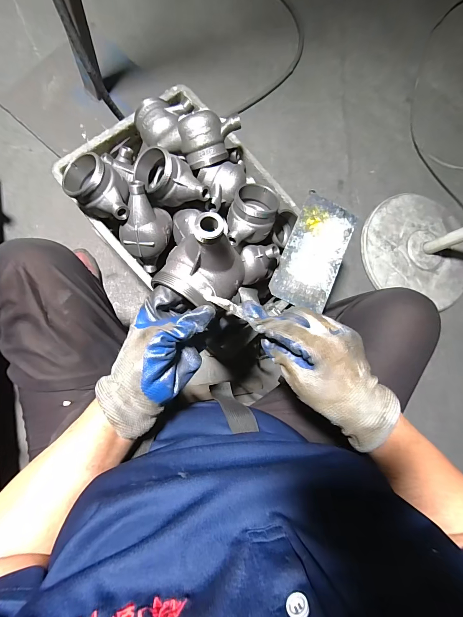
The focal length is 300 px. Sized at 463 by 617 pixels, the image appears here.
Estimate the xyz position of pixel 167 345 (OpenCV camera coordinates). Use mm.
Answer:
(-59, 34, 276)

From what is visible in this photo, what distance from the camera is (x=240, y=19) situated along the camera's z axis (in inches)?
37.74

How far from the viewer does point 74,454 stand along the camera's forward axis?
0.885 ft

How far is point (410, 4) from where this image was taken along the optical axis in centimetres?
102.0

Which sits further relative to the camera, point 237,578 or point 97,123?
point 97,123

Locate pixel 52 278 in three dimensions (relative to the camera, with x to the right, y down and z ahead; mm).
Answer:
(-205, -34, 339)

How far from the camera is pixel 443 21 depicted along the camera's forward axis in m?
1.059

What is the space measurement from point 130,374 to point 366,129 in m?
1.117

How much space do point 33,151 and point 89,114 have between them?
0.575 ft

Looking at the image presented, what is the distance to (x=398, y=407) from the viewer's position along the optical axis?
0.267 m

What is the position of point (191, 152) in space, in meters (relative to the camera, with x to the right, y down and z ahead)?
(-0.070, -0.270, 0.516)

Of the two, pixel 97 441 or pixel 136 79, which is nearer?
pixel 97 441

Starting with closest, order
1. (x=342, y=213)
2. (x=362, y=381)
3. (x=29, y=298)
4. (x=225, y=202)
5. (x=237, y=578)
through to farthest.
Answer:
(x=237, y=578) < (x=362, y=381) < (x=29, y=298) < (x=225, y=202) < (x=342, y=213)

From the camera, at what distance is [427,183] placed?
3.297ft

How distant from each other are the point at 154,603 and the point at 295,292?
1.613ft

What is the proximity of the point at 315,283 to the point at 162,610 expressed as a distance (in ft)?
1.729

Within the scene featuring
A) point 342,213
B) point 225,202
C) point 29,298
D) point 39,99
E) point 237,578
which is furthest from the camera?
point 39,99

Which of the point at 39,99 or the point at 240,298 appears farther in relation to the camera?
the point at 39,99

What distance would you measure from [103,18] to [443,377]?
1.473 m

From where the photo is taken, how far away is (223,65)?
926 mm

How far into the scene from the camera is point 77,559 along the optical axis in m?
0.185

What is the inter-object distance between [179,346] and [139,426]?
85 mm

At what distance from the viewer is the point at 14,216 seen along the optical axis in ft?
2.475
